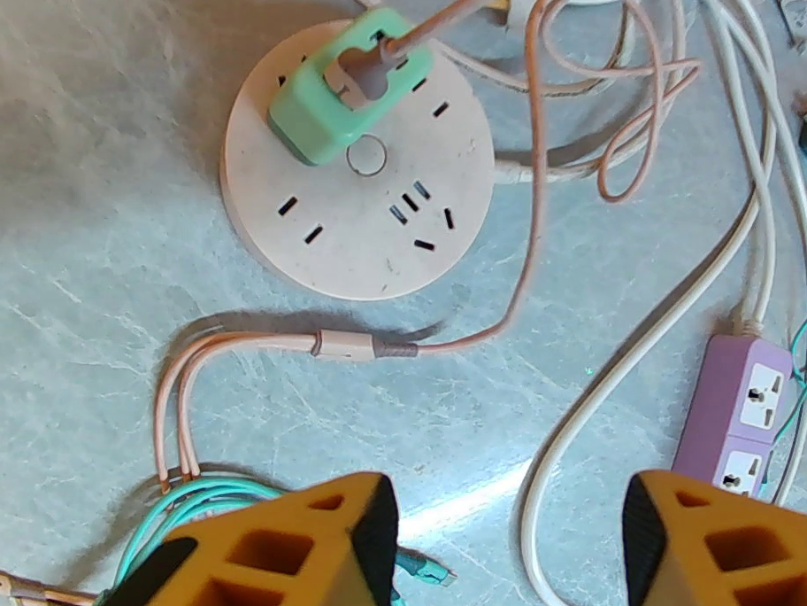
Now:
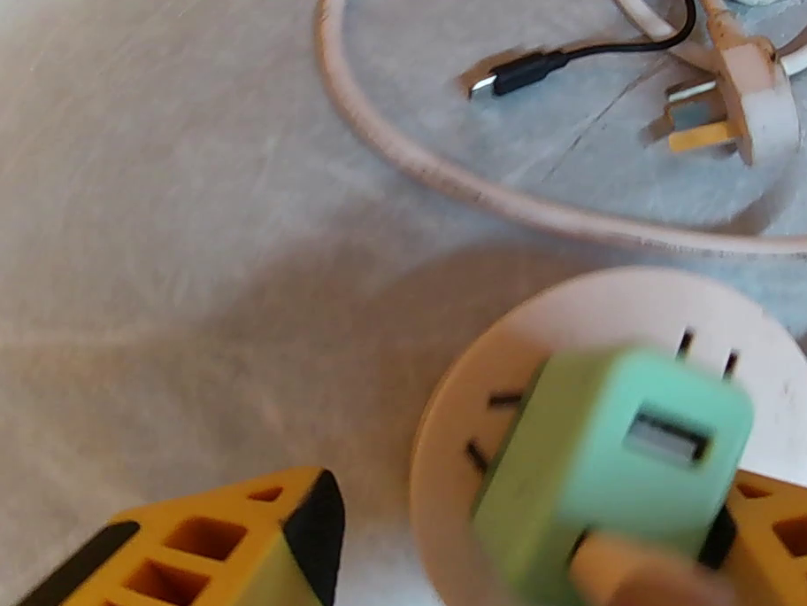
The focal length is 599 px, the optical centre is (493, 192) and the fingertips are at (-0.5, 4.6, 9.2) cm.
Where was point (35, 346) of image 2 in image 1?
out of view
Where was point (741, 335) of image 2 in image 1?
[454, 96]
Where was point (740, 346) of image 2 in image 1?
[450, 102]
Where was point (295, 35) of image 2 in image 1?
out of view
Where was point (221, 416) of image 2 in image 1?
[138, 40]
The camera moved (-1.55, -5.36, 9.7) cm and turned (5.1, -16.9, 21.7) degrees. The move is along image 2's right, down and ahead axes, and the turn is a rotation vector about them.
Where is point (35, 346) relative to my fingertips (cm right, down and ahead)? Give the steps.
Same point in image 1: out of view, so can't triangulate
Estimated depth ≈ 12.7 cm
Right of the camera ≈ -13.4 cm
Down from the camera ≈ 4.5 cm
Offset = (right, down, depth) - fingertips = (-13.4, 4.5, 12.7) - (-0.5, 4.6, 9.2) = (-12.9, -0.1, 3.5) cm
Is that point where the fingertips would close? no
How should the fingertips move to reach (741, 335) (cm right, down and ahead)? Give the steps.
Same point in image 1: (454, 96)
Lens distortion: small
Without the rotation = (454, 96) rotated by (-5.1, 16.9, -21.7) degrees = (605, 136)
Shift in y = 136 - 335 = -199 px
Pixels from centre = 136 - 192 = -56 px
Depth = (focal length * move down - pixels from centre * move ahead) / shift = (599 * (-5.36) - (-56) * 9.7) / (-199) = (-3210.64 - (-543.2)) / (-199) = -2667.44 / (-199) = 13.4 cm
Right of the camera ≈ 6.1 cm
Down from the camera ≈ 3.5 cm
Offset = (right, down, depth) - fingertips = (6.1, 3.5, 13.4) - (-0.5, 4.6, 9.2) = (6.6, -1.1, 4.2) cm
Is that point where the fingertips would close? no
